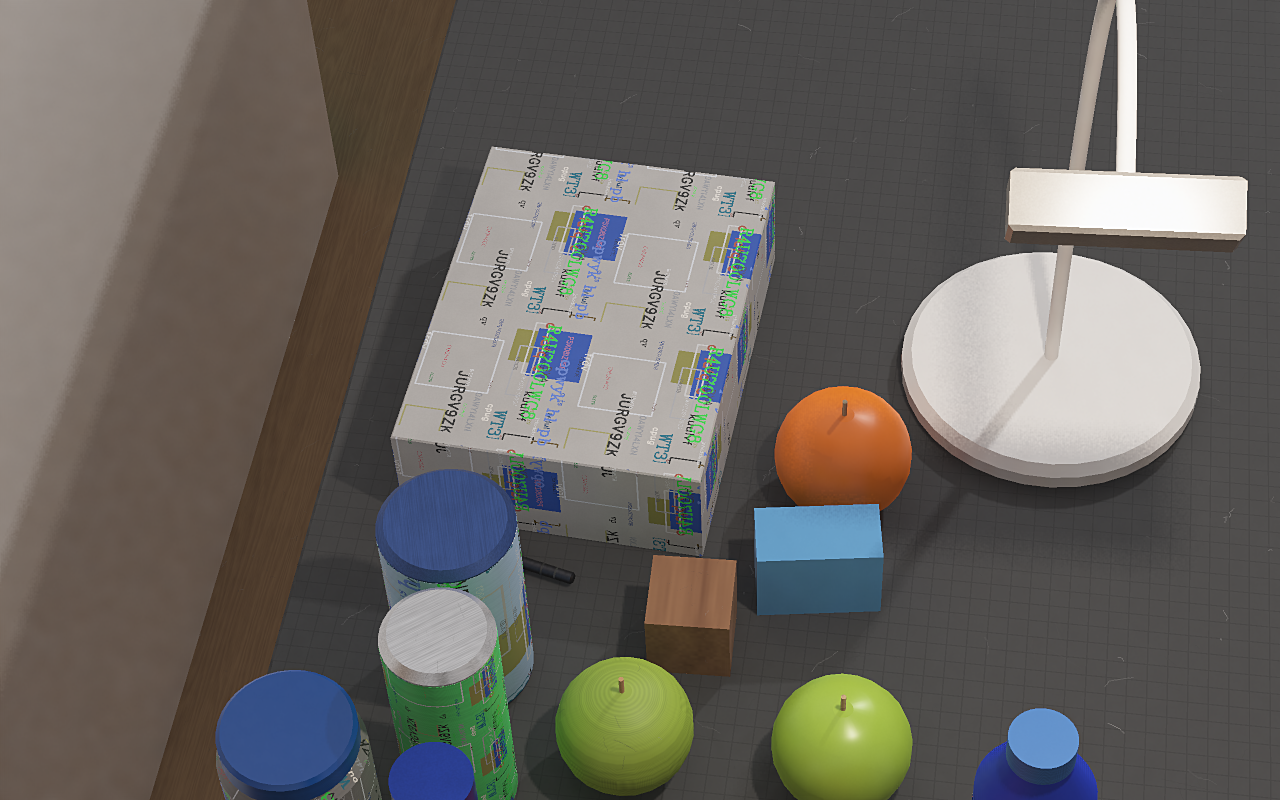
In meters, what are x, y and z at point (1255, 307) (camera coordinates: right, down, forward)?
(0.338, -0.051, 1.442)

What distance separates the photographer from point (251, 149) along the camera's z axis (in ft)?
8.079

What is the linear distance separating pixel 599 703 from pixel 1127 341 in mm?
376

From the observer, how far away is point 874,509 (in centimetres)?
130.5

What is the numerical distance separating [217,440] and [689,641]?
48.43 inches

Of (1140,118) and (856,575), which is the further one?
(1140,118)

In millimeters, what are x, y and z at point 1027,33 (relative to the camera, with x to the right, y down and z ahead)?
(234, -222, 1588)

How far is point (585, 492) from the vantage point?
132.5 centimetres

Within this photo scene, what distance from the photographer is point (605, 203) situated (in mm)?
1422

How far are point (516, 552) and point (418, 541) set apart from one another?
4.7 cm

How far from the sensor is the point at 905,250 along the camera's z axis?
4.850ft

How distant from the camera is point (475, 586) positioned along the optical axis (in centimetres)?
120.6

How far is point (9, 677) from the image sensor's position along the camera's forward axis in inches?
76.49

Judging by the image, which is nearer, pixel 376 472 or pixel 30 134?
pixel 376 472

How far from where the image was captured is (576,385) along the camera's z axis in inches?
52.80

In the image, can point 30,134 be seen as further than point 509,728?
Yes

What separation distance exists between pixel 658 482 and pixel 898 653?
147 mm

